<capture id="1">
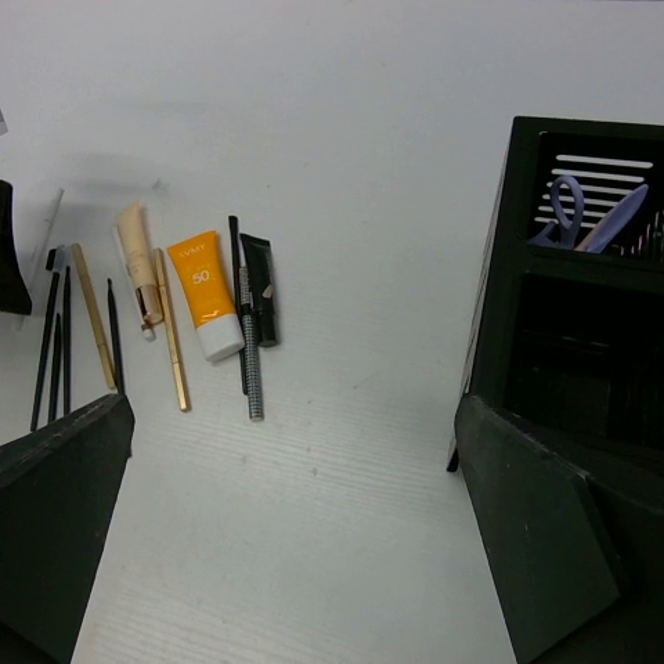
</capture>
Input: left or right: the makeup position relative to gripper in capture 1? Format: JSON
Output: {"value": "left"}
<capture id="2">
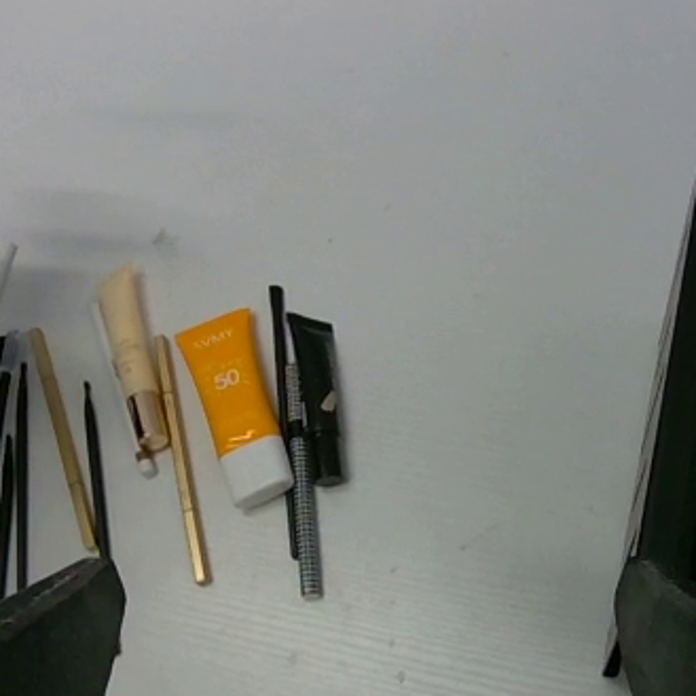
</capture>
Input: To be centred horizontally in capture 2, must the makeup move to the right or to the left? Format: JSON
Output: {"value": "right"}
